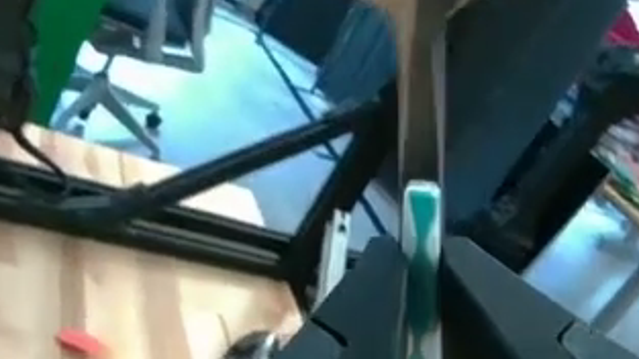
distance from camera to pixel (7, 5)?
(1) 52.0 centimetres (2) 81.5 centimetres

1

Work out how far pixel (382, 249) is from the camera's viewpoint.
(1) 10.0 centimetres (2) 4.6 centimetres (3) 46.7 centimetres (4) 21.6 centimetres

1

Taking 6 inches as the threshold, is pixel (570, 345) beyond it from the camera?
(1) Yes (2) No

2

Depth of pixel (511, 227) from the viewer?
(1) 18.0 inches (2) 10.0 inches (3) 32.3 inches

3

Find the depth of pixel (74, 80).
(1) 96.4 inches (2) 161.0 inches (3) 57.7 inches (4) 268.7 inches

1

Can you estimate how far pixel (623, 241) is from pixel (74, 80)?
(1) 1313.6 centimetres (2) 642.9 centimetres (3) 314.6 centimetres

3

